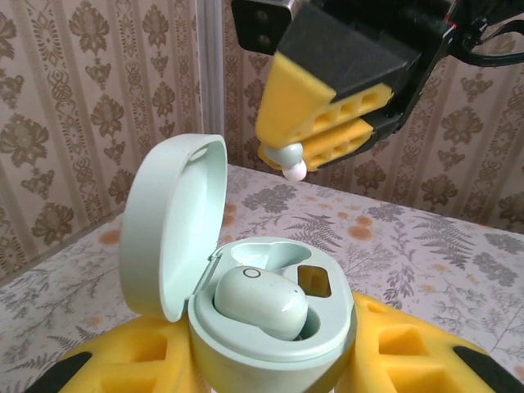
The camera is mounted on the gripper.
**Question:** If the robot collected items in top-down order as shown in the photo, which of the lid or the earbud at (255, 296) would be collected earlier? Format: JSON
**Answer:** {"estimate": "the lid"}

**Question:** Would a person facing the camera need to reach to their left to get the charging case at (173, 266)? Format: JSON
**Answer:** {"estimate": "no"}

